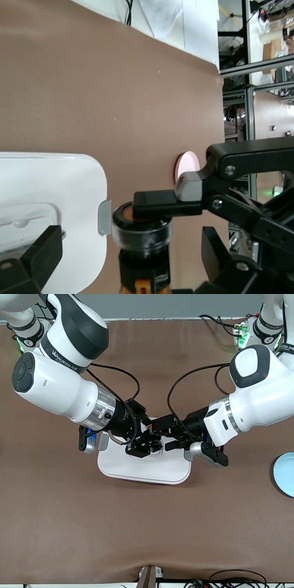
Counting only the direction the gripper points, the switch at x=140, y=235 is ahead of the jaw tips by 11mm.
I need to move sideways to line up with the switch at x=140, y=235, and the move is 5mm right.
